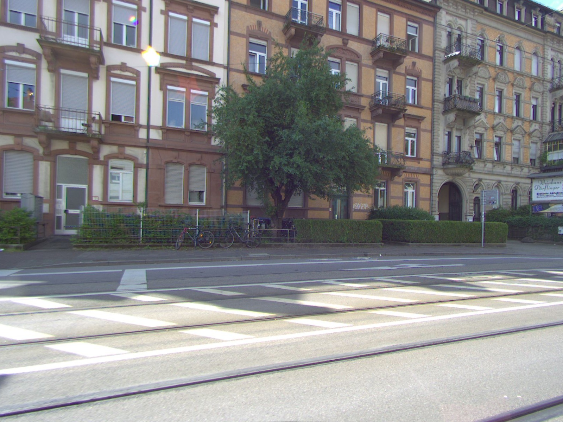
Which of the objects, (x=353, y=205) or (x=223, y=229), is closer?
(x=223, y=229)

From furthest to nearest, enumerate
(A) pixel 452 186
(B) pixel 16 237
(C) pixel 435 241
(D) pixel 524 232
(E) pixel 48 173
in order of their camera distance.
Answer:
(A) pixel 452 186, (D) pixel 524 232, (C) pixel 435 241, (E) pixel 48 173, (B) pixel 16 237

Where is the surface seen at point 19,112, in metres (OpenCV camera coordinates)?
(-11.49, -4.19, 15.68)

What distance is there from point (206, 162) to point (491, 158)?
22.2m

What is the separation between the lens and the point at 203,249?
1272 cm

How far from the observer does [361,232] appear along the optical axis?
16.4m

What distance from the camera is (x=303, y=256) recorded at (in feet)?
39.4

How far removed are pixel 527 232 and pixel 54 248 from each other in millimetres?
27610

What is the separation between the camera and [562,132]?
27792 mm

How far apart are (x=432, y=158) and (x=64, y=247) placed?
2259cm

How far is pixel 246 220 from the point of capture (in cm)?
1429

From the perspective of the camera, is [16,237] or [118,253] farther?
[16,237]

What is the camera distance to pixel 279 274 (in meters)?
8.45

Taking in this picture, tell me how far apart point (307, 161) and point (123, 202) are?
9458 mm

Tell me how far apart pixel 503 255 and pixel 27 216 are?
18.4 m

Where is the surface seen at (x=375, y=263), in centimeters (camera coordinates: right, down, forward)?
(295, 157, 1068)

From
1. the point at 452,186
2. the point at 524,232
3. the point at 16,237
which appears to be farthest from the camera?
the point at 452,186

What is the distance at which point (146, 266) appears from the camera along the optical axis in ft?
30.4

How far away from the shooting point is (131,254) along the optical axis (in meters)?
11.2

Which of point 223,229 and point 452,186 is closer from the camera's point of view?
point 223,229

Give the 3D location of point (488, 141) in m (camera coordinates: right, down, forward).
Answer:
(16.45, -5.31, 26.94)

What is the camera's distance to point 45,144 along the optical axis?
15.9 meters

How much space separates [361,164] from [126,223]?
9.77m
